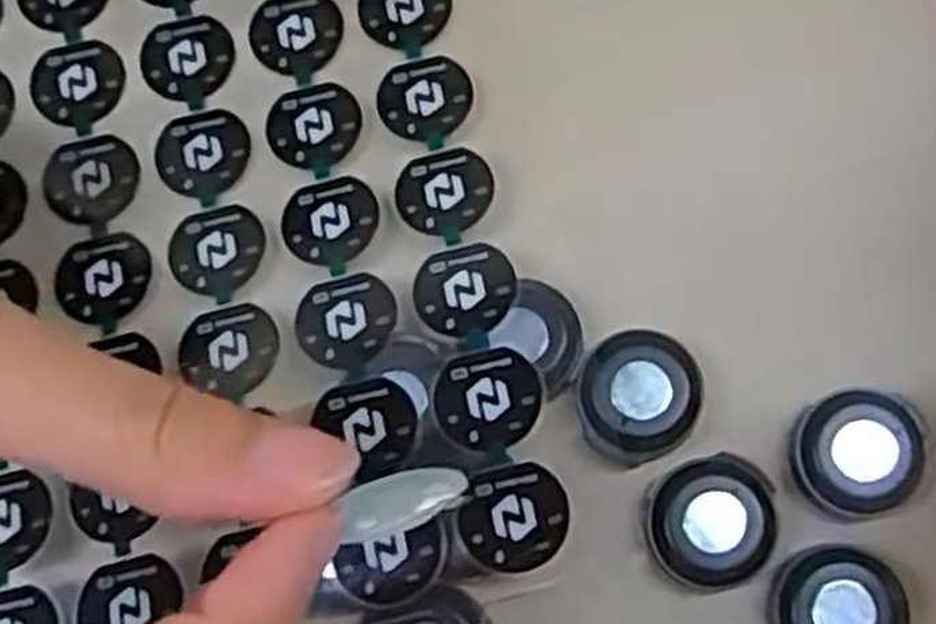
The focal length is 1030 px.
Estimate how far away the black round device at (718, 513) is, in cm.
23.4
